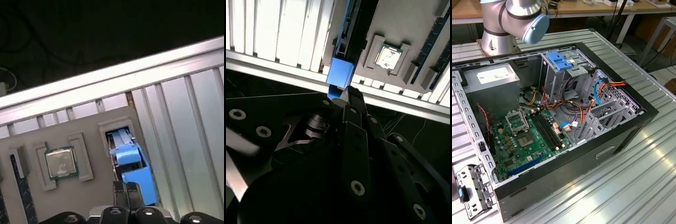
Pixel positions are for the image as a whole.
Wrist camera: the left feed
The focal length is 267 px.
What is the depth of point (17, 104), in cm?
34.6
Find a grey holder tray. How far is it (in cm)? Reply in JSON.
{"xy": [97, 121], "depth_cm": 33.9}
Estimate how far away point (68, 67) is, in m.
1.172
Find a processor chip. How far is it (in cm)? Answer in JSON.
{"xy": [60, 163], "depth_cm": 32.5}
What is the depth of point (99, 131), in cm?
33.8
